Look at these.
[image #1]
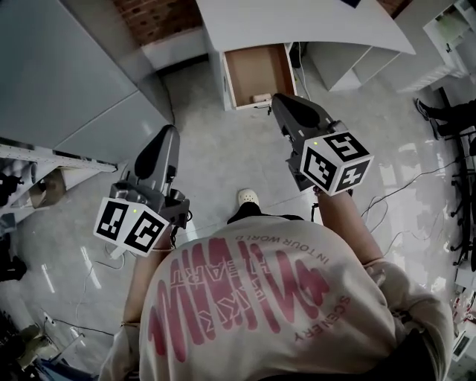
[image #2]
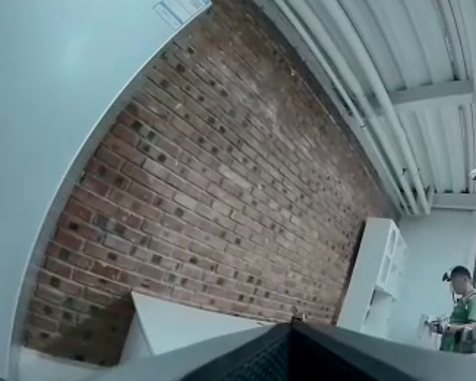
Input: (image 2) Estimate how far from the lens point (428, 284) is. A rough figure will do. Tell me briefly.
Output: About 2.0 m.
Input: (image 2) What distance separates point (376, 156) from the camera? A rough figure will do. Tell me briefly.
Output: Roughly 2.0 m.
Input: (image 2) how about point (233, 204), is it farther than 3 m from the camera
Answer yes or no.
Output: No.
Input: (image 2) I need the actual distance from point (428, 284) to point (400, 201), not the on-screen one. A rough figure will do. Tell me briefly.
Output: It comes to 1.2 m.
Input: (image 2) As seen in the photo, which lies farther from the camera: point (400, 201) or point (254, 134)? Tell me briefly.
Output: Point (400, 201) is the farther one.
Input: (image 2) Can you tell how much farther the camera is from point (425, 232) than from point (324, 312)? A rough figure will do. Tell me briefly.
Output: Roughly 0.7 m.
